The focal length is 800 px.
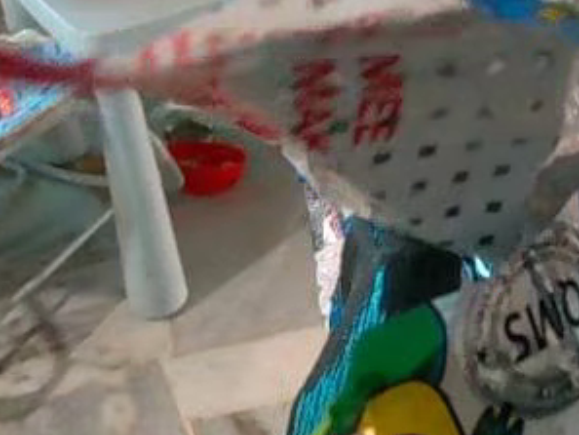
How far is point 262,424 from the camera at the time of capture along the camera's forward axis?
1.088m

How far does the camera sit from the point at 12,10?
1326mm

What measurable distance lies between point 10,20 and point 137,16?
0.486 meters

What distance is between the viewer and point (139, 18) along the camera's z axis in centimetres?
95.3

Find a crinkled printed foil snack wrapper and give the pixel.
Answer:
(449, 330)

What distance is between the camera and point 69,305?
128.0 cm

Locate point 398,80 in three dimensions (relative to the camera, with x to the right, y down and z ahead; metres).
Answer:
(0.009, -0.011, 0.063)

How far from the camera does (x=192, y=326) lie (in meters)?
1.222

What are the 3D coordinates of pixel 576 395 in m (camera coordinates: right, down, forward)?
(0.022, 0.014, 0.060)

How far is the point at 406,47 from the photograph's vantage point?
0.204ft

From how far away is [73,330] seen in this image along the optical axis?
1239 millimetres

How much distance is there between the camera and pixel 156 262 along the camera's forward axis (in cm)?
116.9
